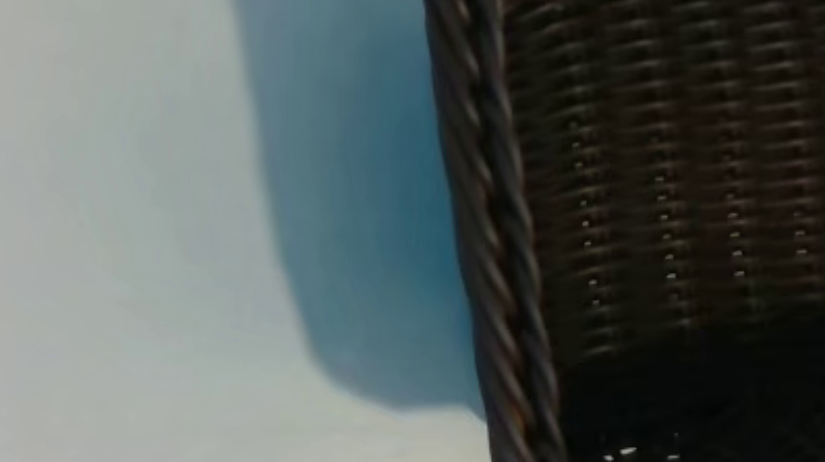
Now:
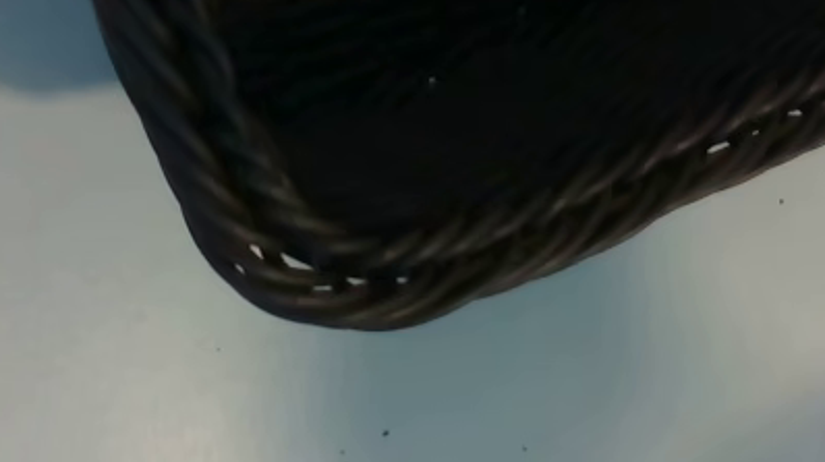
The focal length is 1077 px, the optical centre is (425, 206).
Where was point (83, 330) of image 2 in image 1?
out of view
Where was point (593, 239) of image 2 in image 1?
out of view
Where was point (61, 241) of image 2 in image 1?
out of view
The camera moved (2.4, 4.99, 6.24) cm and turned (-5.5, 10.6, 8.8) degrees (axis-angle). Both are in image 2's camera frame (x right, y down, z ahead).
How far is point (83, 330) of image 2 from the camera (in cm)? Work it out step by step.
Same point in image 1: out of view, so can't triangulate
Depth ≈ 21.5 cm
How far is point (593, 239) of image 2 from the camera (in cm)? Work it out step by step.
Same point in image 1: out of view, so can't triangulate
Depth ≈ 17.4 cm
